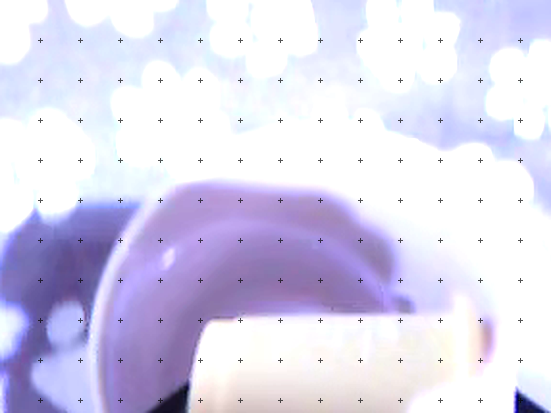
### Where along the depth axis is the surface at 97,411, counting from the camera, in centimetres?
It's 13.7cm away.

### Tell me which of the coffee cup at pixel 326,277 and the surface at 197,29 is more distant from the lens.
I'd go with the surface at 197,29.

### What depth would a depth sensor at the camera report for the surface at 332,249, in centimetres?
It's roughly 18.6cm from the lens.

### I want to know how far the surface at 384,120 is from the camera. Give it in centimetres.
Somewhere near 25.0cm.

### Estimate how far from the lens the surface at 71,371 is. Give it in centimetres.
The camera is 21.6cm from the surface at 71,371.

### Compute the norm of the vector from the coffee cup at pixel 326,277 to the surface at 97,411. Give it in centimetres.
That's roughly 7.0cm.

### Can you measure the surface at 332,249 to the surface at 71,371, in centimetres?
It comes to 7.6cm.

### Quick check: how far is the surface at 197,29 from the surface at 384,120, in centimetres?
It comes to 6.0cm.

